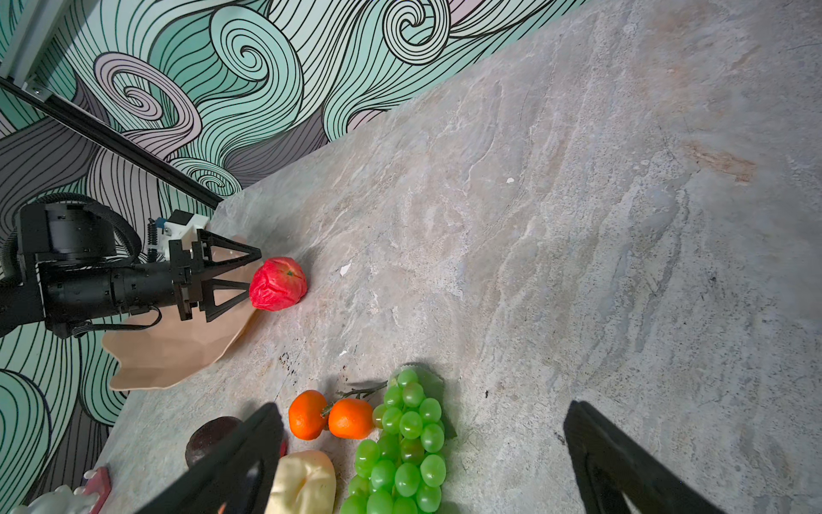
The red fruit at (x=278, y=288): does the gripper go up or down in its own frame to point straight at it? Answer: down
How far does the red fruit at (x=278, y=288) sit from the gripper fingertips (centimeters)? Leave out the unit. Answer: 34.8
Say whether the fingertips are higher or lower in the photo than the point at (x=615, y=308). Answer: lower
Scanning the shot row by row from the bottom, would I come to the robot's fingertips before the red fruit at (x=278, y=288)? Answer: yes
